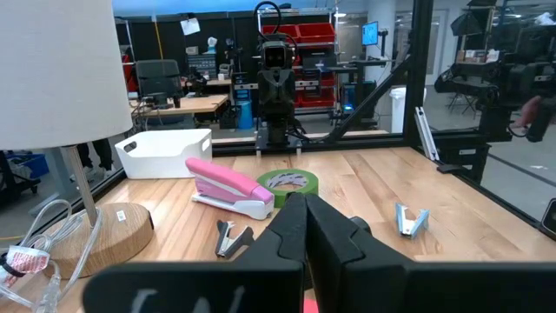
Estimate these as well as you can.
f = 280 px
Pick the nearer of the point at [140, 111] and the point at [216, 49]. point at [140, 111]
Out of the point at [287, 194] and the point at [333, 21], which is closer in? point at [287, 194]
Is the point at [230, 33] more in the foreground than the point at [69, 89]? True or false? False
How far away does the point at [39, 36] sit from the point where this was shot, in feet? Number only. 0.9
